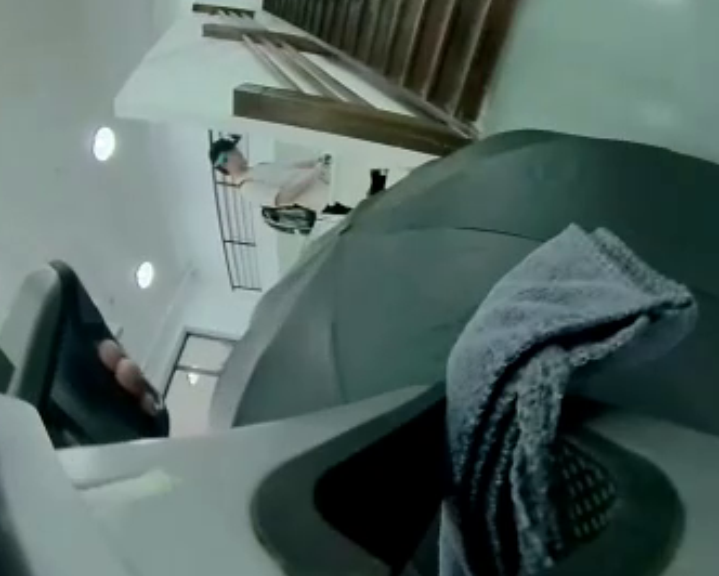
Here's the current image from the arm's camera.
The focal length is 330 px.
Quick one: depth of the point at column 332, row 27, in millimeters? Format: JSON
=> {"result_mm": 2514}
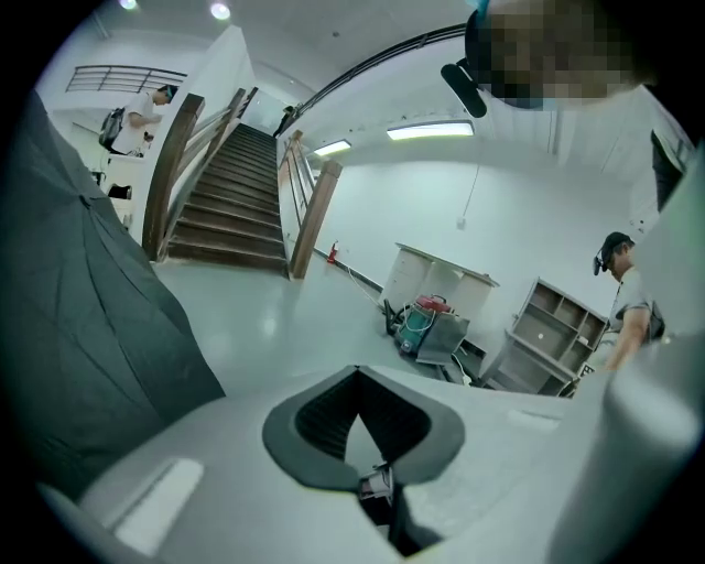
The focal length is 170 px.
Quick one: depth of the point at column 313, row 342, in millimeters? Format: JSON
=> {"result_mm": 907}
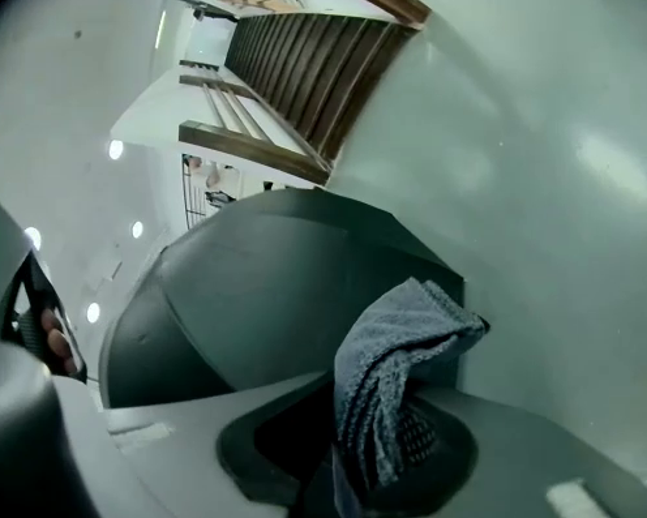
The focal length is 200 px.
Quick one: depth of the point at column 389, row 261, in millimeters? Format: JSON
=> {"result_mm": 264}
